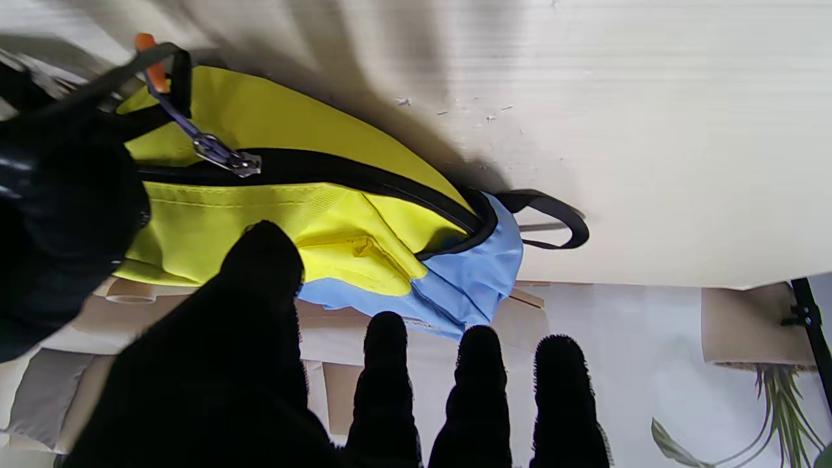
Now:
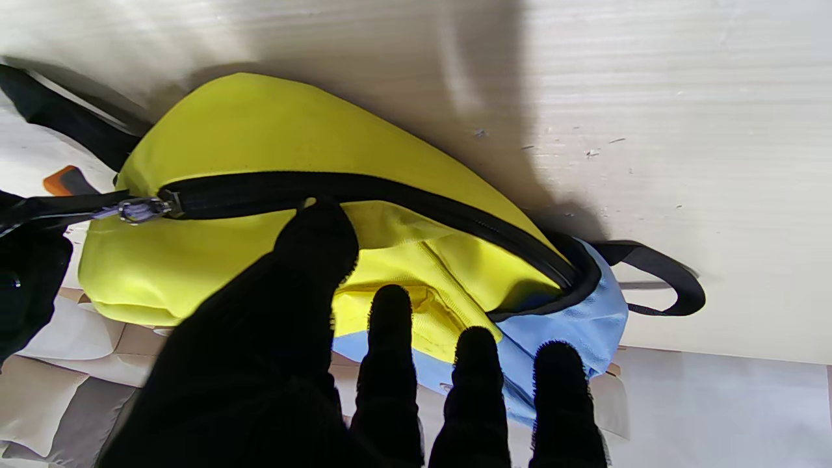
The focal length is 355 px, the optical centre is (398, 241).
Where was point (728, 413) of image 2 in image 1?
[628, 331]
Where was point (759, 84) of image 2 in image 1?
[592, 69]
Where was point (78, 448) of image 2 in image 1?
[38, 417]
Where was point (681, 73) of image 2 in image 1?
[539, 60]
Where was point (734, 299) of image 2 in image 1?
[619, 234]
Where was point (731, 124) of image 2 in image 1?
[581, 97]
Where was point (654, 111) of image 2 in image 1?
[527, 87]
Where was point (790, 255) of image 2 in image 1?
[647, 196]
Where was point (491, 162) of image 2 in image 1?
[415, 124]
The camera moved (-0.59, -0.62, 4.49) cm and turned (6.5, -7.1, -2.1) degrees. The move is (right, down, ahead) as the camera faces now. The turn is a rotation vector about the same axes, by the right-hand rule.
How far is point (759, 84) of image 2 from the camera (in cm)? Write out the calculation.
Match in image 1: (592, 69)
Lens distortion: too large to triangulate
Depth: about 11.4 cm
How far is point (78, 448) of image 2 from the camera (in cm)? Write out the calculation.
Match in image 1: (38, 417)
Lens distortion: too large to triangulate
Depth: about 78.6 cm
